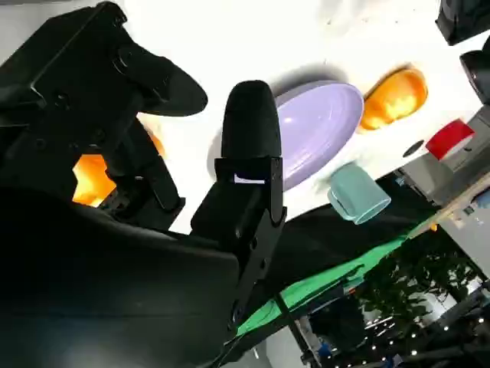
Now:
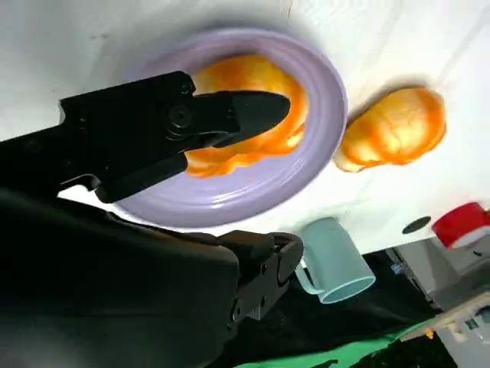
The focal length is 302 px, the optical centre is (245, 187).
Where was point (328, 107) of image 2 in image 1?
[351, 104]
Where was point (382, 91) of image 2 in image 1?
[381, 78]
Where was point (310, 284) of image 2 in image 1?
[346, 213]
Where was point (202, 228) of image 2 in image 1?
hidden
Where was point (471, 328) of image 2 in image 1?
[468, 214]
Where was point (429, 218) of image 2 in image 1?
[422, 141]
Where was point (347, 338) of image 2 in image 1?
[370, 245]
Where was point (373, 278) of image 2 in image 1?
[389, 199]
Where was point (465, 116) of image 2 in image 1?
[441, 70]
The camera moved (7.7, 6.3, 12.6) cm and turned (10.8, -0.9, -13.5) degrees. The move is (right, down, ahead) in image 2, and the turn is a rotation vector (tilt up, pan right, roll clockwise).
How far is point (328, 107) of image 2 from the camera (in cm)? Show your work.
Match in image 1: (351, 104)
Lens distortion: small
Without the rotation = (351, 104) rotated by (-10.8, 0.9, 13.5) degrees = (363, 189)
Disparity in y = 189 - 107 = 82 px
Pixels from centre = 189 - 187 = 2 px
Depth = (focal length * move down - pixels from centre * move ahead) / disparity = (302 * 6.3 - 2 * 12.6) / 82 = (1902.6 - 25.2) / 82 = 1877.4 / 82 = 22.9 cm
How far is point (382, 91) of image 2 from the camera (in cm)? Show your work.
Match in image 1: (381, 78)
Lens distortion: small
Without the rotation = (381, 78) rotated by (-10.8, 0.9, 13.5) degrees = (396, 171)
Disparity in y = 171 - 91 = 80 px
Pixels from centre = 171 - 187 = -16 px
Depth = (focal length * move down - pixels from centre * move ahead) / disparity = (302 * 6.3 - (-16) * 12.6) / 80 = (1902.6 - (-201.6)) / 80 = 2104.2 / 80 = 26.3 cm
